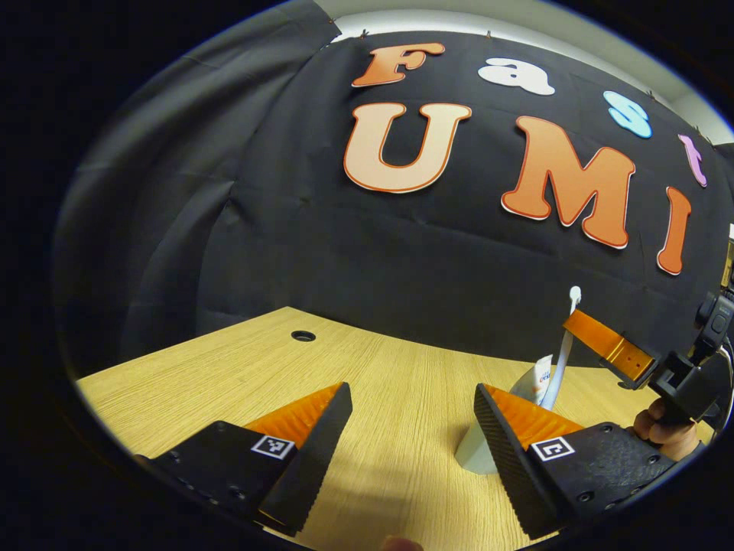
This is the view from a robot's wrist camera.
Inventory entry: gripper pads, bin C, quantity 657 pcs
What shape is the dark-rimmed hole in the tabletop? Round
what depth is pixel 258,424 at About 89 mm.
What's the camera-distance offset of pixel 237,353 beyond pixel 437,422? About 109 mm further away.
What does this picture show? A fisheye view of a wood-grain table with a cup holding a toothbrush and a tube, gripper jaws in front, and large letters on a black cloth behind.
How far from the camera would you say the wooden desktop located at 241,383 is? Depth: 326 mm.
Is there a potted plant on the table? No, there isn't.
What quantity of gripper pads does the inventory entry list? The entry lists 657 pcs of gripper pads.
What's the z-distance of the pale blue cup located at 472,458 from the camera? The pale blue cup located at 472,458 sits about 195 mm away.
